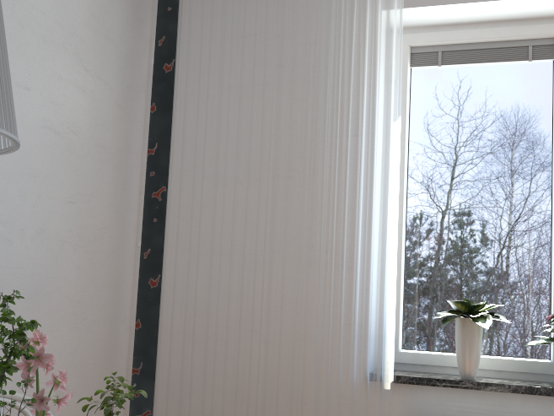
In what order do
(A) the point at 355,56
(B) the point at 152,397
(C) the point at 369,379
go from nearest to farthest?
(C) the point at 369,379, (A) the point at 355,56, (B) the point at 152,397

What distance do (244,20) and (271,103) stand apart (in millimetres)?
399

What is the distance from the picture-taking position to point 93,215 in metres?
3.08

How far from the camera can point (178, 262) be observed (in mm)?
3238

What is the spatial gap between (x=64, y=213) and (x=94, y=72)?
2.03 feet

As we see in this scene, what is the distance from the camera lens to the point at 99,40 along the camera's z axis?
3116 millimetres

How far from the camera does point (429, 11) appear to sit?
125 inches

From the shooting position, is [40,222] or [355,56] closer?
[40,222]

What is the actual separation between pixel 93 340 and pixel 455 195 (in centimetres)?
166

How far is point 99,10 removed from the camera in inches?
123

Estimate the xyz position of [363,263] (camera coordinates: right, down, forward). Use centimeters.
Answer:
(35, 22, 298)

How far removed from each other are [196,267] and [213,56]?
93 cm

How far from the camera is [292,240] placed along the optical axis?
310cm

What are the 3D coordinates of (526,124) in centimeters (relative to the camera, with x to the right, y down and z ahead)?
(106, -35, 319)

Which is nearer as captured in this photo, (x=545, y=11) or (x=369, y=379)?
(x=369, y=379)

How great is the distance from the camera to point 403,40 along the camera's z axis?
3.37m

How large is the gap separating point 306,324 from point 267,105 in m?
0.94

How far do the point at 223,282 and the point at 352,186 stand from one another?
0.68 metres

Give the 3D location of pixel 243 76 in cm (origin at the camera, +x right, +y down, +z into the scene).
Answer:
(-15, -57, 326)

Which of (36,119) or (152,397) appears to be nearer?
(36,119)

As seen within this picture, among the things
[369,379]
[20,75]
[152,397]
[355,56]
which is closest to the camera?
[20,75]

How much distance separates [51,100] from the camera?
9.21 feet

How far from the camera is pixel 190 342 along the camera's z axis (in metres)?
3.20
